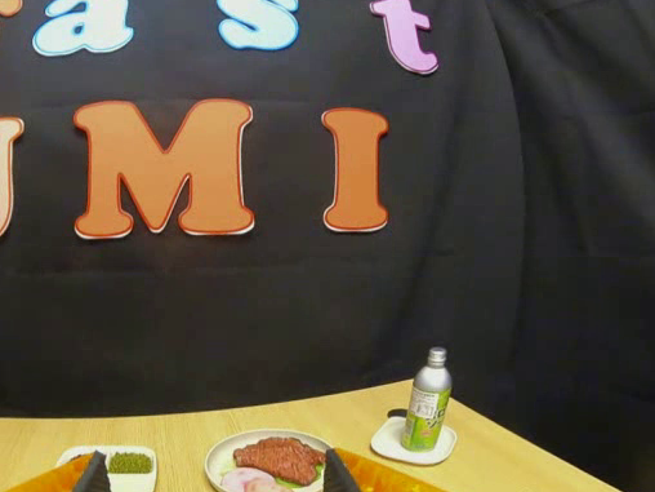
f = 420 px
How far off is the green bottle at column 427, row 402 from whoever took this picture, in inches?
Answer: 23 in.
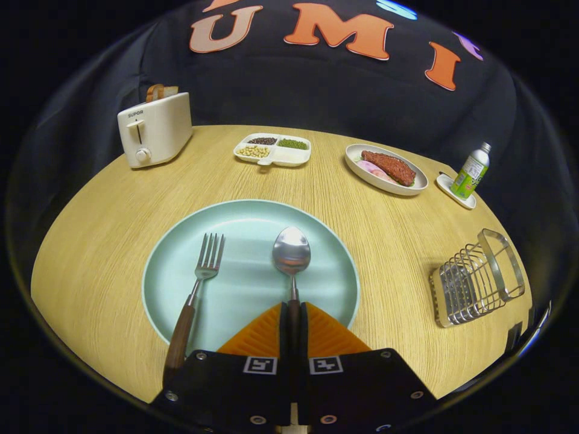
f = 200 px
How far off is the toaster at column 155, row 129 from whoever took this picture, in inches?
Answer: 11 in.
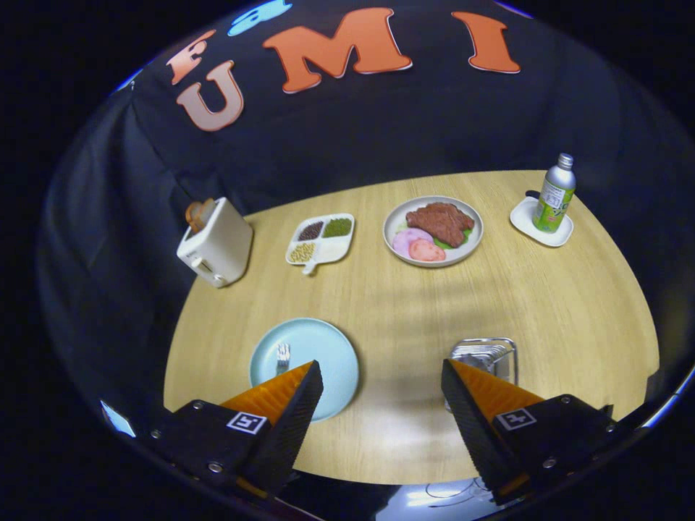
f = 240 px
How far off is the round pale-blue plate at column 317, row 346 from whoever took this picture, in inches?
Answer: 14 in.
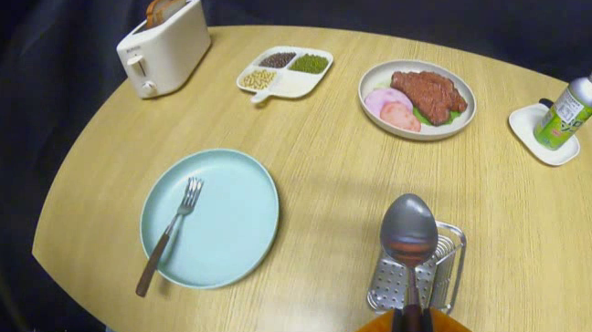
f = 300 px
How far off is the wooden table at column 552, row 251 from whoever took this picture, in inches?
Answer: 11 in.
